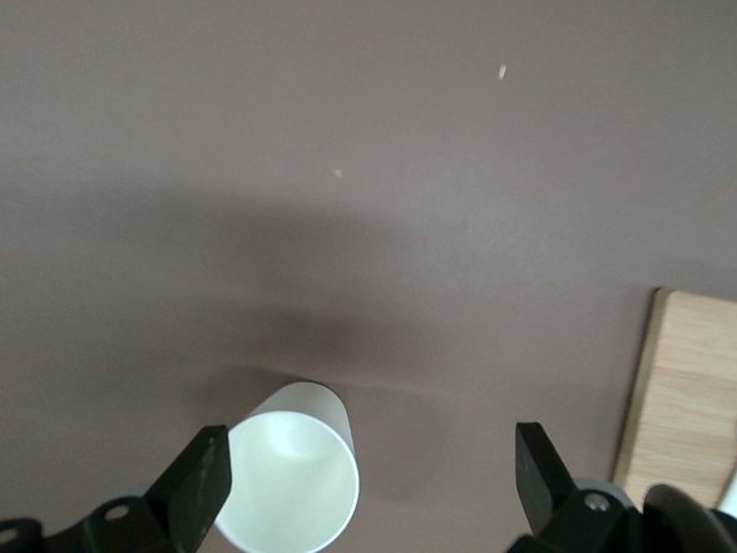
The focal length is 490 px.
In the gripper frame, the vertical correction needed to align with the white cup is 9.4 cm down.
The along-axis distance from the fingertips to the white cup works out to 10.0 cm.
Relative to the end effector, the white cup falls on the left.
